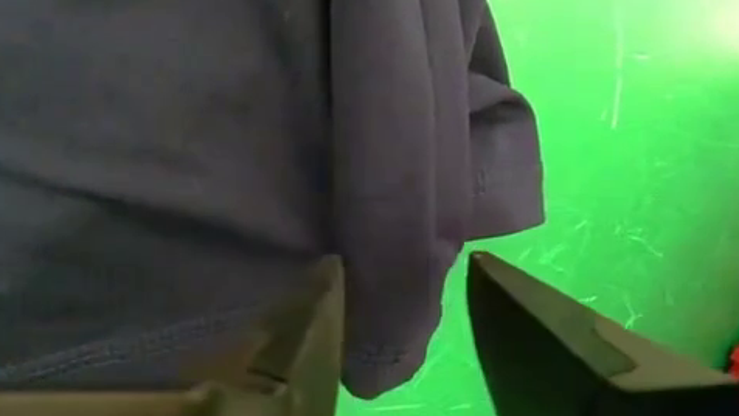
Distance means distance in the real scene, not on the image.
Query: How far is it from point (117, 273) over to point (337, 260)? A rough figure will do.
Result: 5 cm
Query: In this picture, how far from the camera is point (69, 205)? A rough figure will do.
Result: 10 cm
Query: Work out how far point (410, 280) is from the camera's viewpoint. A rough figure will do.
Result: 13 cm
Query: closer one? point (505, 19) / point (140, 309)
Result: point (140, 309)
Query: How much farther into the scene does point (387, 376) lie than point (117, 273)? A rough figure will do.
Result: 3 cm
